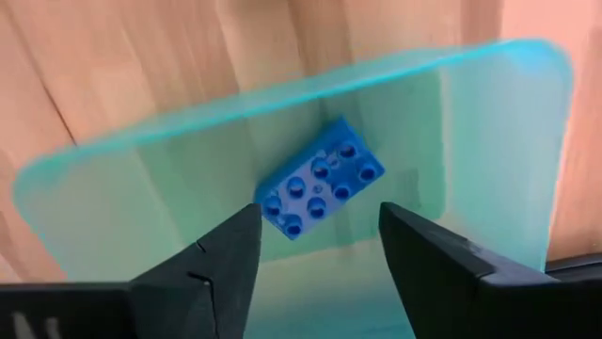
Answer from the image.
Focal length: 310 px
Operator: Which half of the photo, right or left, would you crop off to get rid of the part of the teal tray at (489, 152)?
Robot: right
Operator: To shove the teal tray at (489, 152) toward the middle of the image, which side of it do you press on, right or left?
Robot: right
